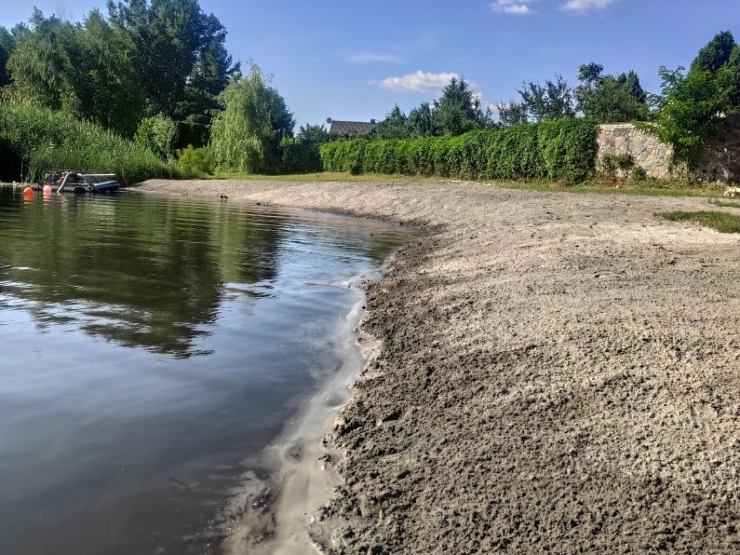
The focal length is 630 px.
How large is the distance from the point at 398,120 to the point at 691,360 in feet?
185

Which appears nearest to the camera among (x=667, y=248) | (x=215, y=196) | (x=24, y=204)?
(x=667, y=248)

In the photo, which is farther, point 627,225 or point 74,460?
point 627,225

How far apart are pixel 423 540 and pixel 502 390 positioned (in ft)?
4.97

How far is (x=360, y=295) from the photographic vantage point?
8.16 meters

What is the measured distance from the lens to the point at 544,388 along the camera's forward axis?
3948 millimetres

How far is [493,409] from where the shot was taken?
383 cm

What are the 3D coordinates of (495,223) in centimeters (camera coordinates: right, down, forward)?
(266, -113, 1319)

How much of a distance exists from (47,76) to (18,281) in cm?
4787

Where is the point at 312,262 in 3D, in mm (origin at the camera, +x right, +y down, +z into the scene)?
(-983, -268, 10809)

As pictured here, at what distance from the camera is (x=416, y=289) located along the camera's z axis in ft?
25.7

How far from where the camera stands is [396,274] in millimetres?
9312

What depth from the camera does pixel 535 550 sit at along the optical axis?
2.56 meters

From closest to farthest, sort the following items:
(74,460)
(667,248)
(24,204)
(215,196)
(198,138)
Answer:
(74,460), (667,248), (24,204), (215,196), (198,138)

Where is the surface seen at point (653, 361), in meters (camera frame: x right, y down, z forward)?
(1.80, 0.53, 3.97)

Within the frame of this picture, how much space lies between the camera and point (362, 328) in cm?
641

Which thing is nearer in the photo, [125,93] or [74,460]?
[74,460]

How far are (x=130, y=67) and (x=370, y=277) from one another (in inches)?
2254

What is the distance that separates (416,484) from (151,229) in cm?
1304

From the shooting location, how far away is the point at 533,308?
5.59 metres

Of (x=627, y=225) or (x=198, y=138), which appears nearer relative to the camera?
(x=627, y=225)

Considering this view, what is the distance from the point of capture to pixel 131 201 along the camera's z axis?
24.8 meters

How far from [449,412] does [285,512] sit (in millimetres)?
1238
